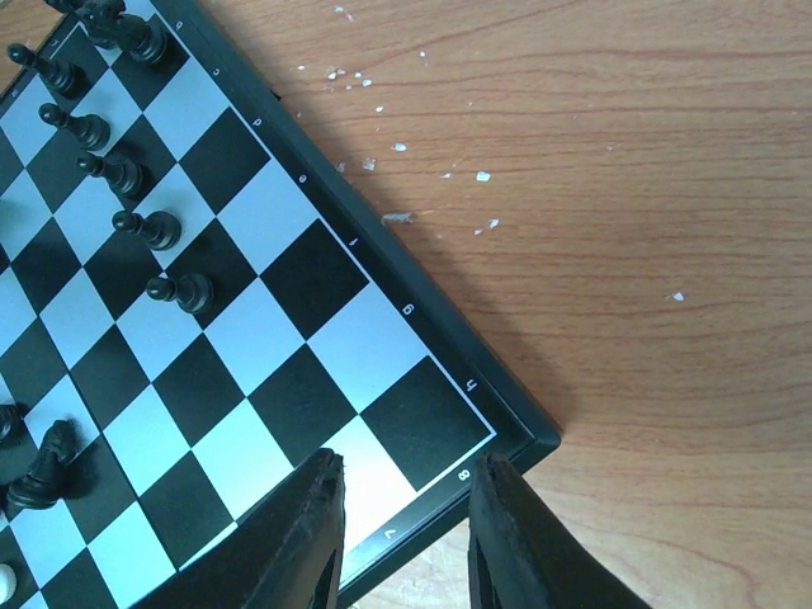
Q: To point the jaws dead-on at the black pawn at x=159, y=229, how much should they move horizontally and vertically in the tool frame in m?
A: left: 0.097, up: 0.010
Q: the chessboard at x=325, y=343 less than 0.2m from the end effector fingertips
(Y/N)
A: Y
Q: How far is the black pawn at x=159, y=229 from where the picture was taken in m?
A: 0.189
